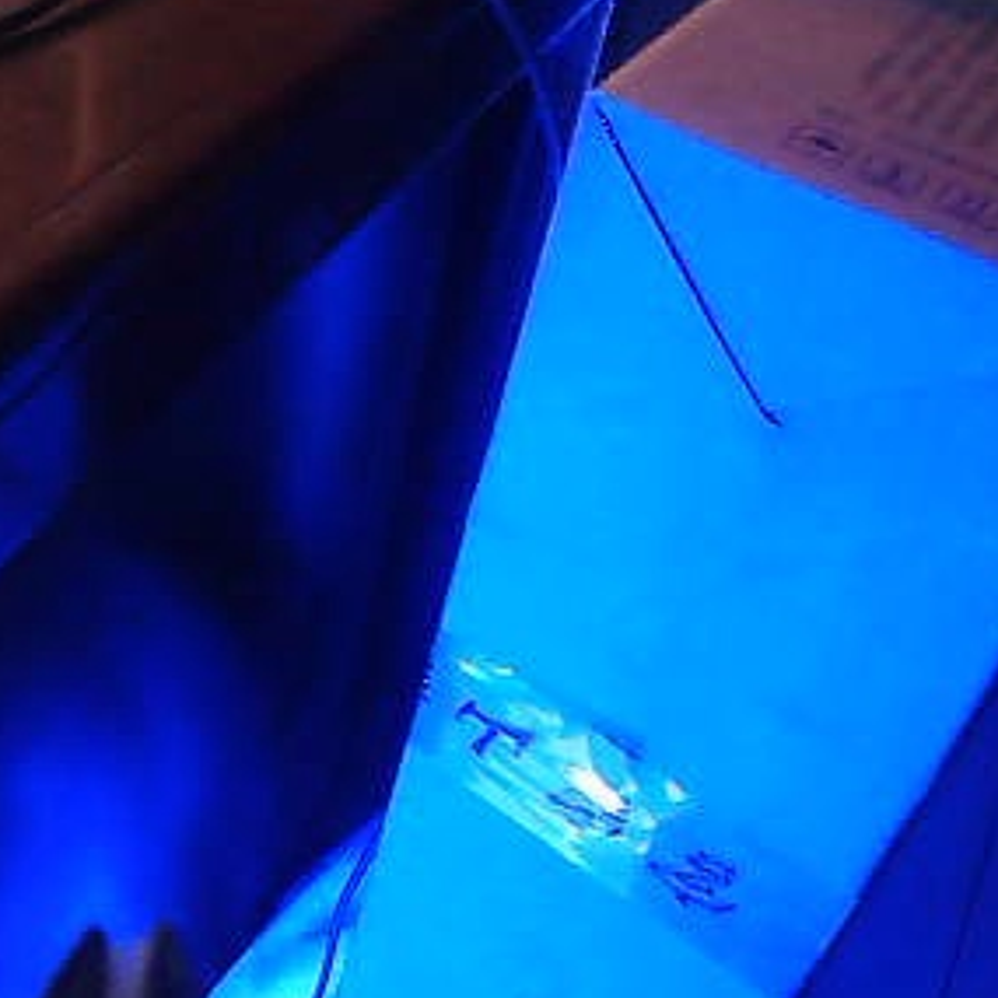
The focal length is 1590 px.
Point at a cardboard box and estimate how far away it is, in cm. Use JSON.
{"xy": [866, 309], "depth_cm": 29.8}
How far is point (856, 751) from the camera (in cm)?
34.7
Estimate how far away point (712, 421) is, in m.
0.330
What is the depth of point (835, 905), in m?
0.372
